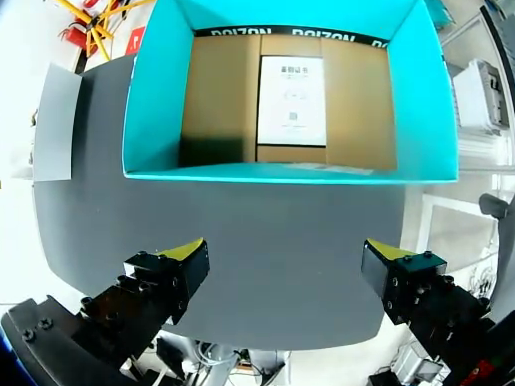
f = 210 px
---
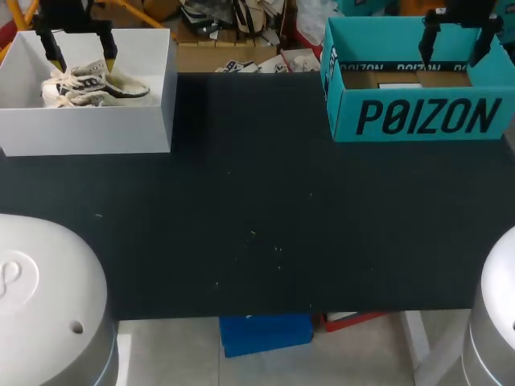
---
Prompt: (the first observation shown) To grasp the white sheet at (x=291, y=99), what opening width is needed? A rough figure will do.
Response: 115 millimetres

